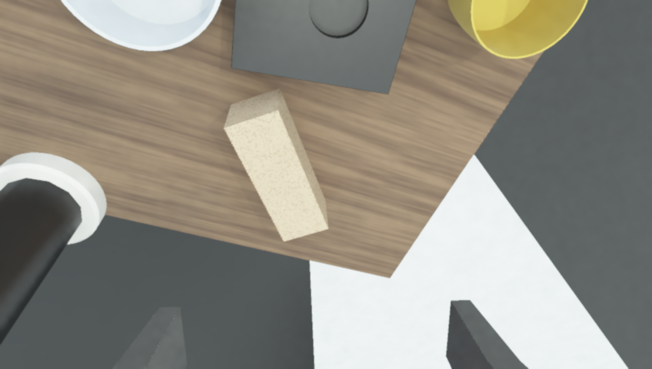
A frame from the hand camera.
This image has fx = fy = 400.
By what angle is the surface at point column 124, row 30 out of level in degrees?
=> 84 degrees
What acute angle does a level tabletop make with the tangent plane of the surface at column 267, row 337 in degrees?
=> 90 degrees
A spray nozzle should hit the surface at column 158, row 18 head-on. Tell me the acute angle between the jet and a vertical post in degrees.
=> 0 degrees
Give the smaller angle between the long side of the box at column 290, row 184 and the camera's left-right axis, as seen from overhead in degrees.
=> 72 degrees
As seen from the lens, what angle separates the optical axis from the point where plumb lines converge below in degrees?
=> 35 degrees
